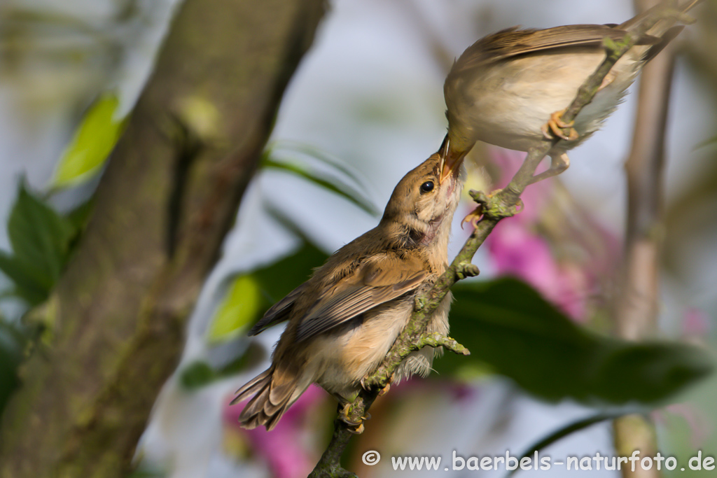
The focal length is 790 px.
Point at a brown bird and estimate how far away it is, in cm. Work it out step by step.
Pixel: (360, 299)
Opposite edges: (255, 426), (459, 166)
Apparent size = √((459 − 255)² + (426 − 166)²) = 330 px
Real size ≈ 10.5 cm
Depth = focal length × real size / apparent size = 790 × 10.5 / 330 = 25.1 cm
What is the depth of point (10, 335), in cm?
30.3
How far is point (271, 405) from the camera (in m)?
0.229
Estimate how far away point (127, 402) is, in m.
0.266
